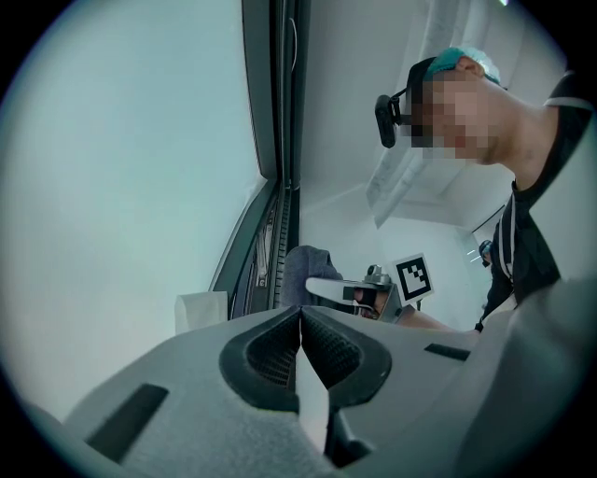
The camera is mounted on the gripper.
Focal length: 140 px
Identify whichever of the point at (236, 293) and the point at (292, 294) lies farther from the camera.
the point at (236, 293)
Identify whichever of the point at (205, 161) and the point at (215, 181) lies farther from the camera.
the point at (215, 181)
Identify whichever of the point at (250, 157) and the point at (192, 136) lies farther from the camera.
the point at (250, 157)
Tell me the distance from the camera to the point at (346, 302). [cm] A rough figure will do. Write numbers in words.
eighteen centimetres
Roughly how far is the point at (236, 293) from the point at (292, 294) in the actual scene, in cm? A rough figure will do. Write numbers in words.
twelve centimetres
